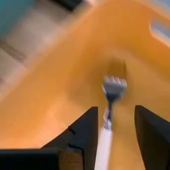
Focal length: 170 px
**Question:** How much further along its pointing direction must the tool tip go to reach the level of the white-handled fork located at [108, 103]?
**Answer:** 7.9 cm in the pointing direction.

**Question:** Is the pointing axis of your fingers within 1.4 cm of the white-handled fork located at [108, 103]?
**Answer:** No

